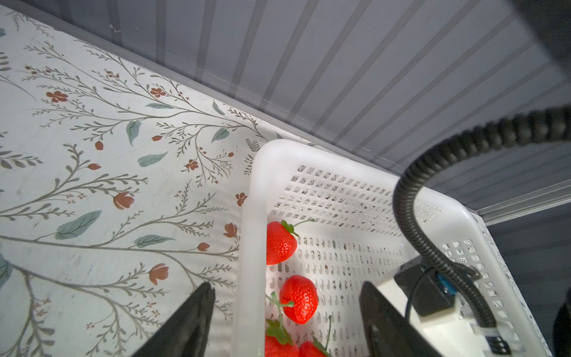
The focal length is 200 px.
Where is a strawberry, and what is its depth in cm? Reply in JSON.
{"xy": [298, 290], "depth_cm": 19.2}
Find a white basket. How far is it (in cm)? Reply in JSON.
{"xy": [306, 182], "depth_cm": 20.7}
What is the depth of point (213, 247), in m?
0.210
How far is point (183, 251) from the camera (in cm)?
19.6
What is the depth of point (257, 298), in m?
0.112
